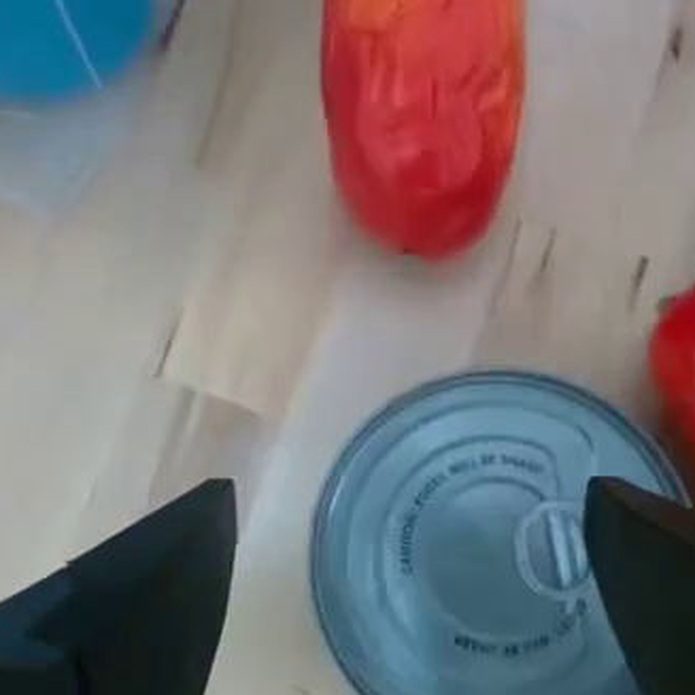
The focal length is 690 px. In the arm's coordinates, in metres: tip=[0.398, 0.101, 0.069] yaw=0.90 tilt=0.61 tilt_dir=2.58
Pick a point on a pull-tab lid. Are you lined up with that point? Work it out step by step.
Pull-tab lid: at (464, 619)
Where the gripper would land if lowered straight down: (421, 528)
Error right in the image ≈ 0.009 m
Error up in the image ≈ -0.020 m
Image right, in the arm's axes = (cos(yaw), sin(yaw)) = (cos(0.90), sin(0.90)) = (0.622, 0.783)
Image up, in the arm's axes = (-sin(yaw), cos(yaw)) = (-0.783, 0.622)
Move = error right × image right + error up × image up = 0.009 × (0.622, 0.783) + (-0.020) × (-0.783, 0.622) = (0.021, -0.005) m
Goal = tip + move = (0.398, 0.101) + (0.021, -0.005) = (0.419, 0.096) m
Distance to move = √(0.021² + (-0.005)²) = 0.022 m
Lined up (within 0.02 m)? 0.022 ≥ 0.02, so no
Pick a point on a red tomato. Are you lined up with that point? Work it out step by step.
Red tomato: at (421, 56)
Where the gripper would land if lowered straight down: (421, 528)
Error right in the image ≈ 0.003 m
Error up in the image ≈ 0.102 m
Image right, in the arm's axes = (cos(yaw), sin(yaw)) = (cos(0.90), sin(0.90)) = (0.622, 0.783)
Image up, in the arm's axes = (-sin(yaw), cos(yaw)) = (-0.783, 0.622)
Move = error right × image right + error up × image up = 0.003 × (0.622, 0.783) + 0.102 × (-0.783, 0.622) = (-0.078, 0.066) m
Goal = tip + move = (0.398, 0.101) + (-0.078, 0.066) = (0.320, 0.167) m
Distance to move = √((-0.078)² + 0.066²) = 0.102 m
Lined up (within 0.02 m)? 0.102 ≥ 0.02, so no
